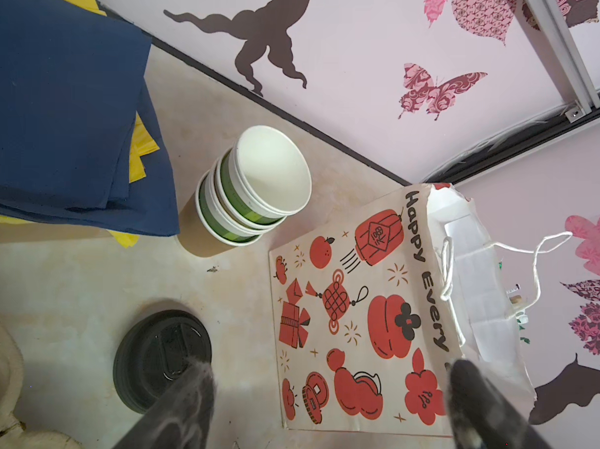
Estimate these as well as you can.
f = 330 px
How far must I translate sideways so my jaws align with the black lid at (167, 338)?
A. left by 157 mm B. right by 157 mm
-> A
How far must the end effector move forward until its tips are level with the black lid at (167, 338)?
A. 173 mm B. 282 mm
-> A
